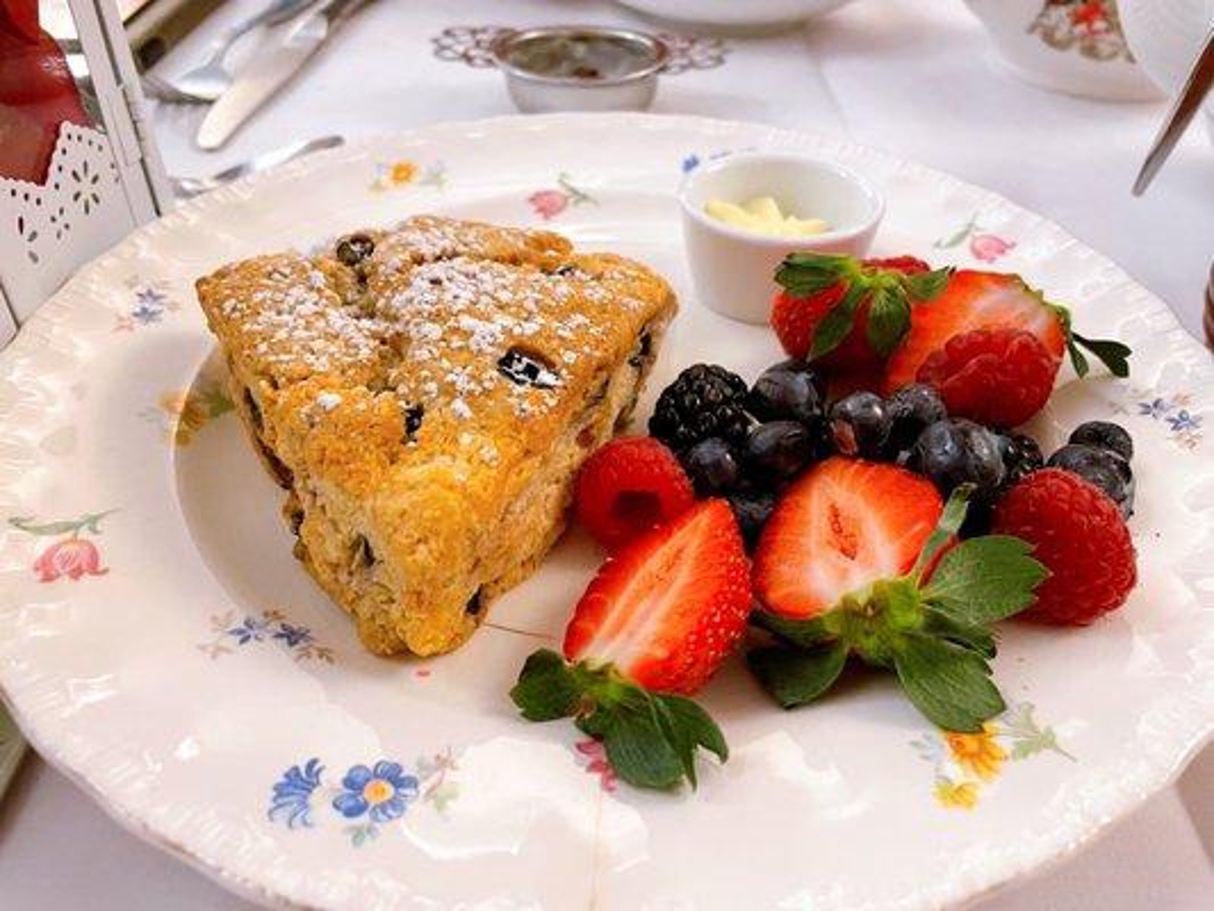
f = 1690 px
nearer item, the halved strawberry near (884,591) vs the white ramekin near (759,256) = The halved strawberry.
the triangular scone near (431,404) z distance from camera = 38 centimetres.
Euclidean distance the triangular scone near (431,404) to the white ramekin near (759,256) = 12 centimetres.
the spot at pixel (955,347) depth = 42 centimetres.
